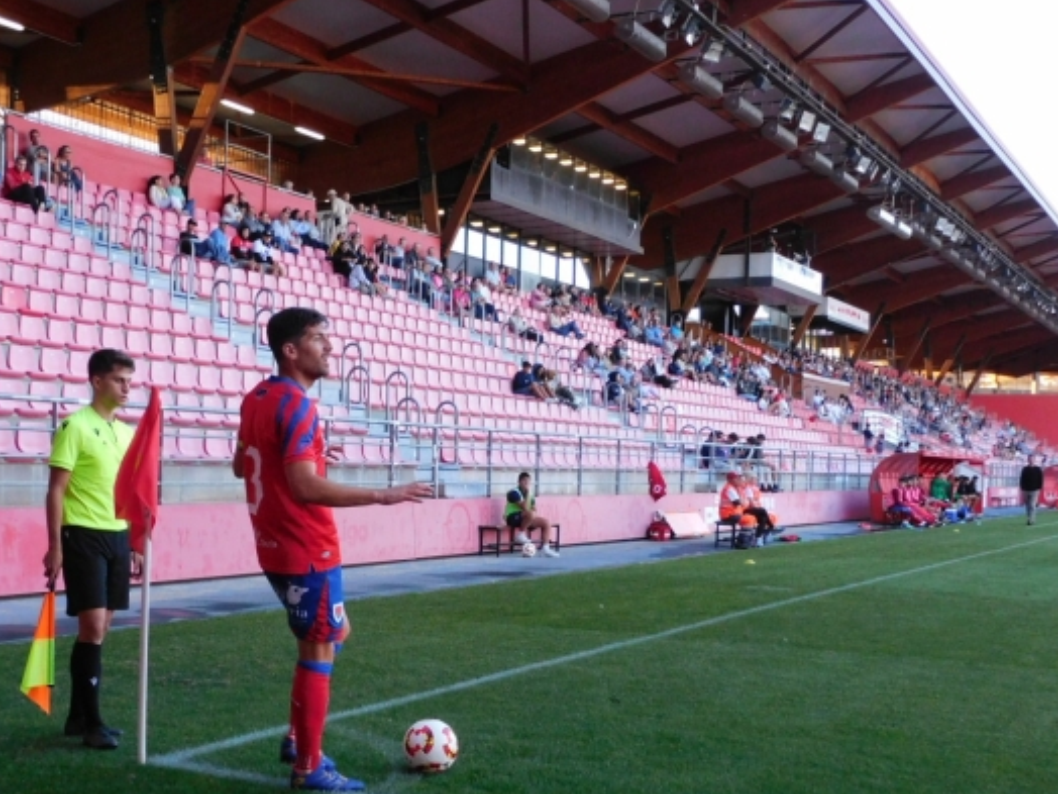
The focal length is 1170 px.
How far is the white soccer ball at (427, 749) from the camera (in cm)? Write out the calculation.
Opposite edges: (403, 746), (459, 746)
Physical size ≈ 24.4 cm
Size in pixels = 459 - 403 = 56 px
Depth = focal length * physical size / size in pixels = 1170 * 24.4 / 56 = 509.8 cm
